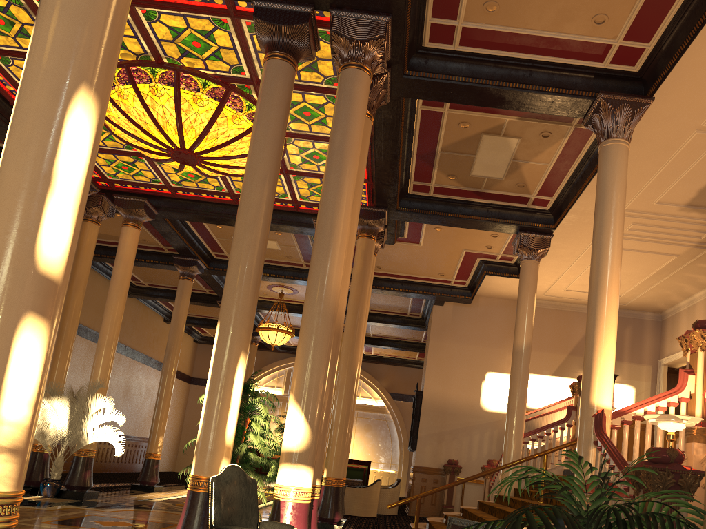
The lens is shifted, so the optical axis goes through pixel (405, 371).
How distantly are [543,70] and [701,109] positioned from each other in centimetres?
237

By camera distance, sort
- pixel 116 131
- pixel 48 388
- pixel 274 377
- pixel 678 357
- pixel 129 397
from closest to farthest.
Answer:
pixel 116 131 → pixel 48 388 → pixel 678 357 → pixel 129 397 → pixel 274 377

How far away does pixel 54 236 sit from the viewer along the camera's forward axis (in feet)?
8.37

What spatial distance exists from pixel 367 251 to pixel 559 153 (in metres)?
3.75

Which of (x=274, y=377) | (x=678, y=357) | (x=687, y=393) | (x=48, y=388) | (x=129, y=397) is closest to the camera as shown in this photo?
(x=687, y=393)

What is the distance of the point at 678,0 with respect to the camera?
20.1ft

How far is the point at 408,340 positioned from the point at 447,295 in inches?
292

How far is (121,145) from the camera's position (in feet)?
34.2

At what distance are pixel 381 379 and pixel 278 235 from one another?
48.2ft

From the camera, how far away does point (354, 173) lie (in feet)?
20.7

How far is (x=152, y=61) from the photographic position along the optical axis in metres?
7.96

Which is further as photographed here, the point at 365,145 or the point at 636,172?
the point at 636,172

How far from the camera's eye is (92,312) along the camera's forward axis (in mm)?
18146

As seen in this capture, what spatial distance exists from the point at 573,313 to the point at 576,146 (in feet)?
27.9

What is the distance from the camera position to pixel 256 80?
321 inches

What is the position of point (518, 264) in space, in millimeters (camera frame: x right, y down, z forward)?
(2691, -2476, 13854)

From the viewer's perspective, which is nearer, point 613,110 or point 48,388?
point 613,110

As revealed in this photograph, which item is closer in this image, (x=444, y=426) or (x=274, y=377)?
(x=444, y=426)

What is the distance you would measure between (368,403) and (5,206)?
25366 mm

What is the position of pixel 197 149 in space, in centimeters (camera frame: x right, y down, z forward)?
(-313, -338, 911)

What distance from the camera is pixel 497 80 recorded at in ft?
24.0

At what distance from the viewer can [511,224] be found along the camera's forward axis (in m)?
11.2

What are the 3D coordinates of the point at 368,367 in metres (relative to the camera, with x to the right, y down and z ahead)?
(-1.49, -0.18, 28.12)
